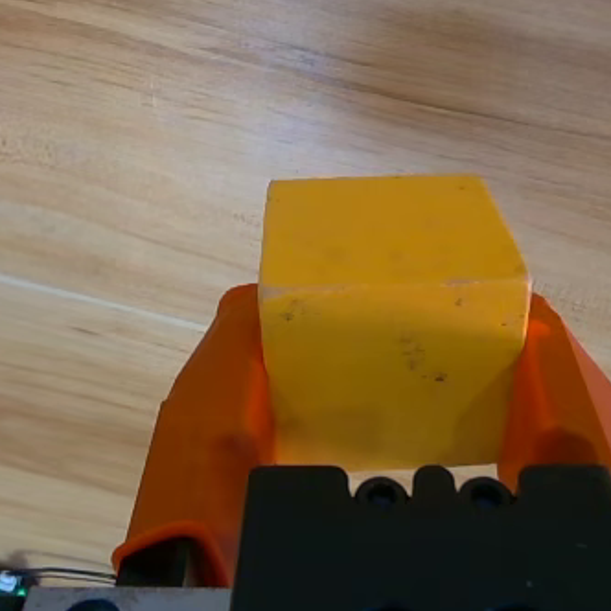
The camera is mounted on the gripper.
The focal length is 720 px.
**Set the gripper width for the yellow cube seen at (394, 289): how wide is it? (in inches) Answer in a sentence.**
Side to side, the width of the yellow cube seen at (394, 289) is about 1.7 in.

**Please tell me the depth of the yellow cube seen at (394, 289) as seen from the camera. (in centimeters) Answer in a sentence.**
The estimated depth of the yellow cube seen at (394, 289) from the camera is 11.7 cm.

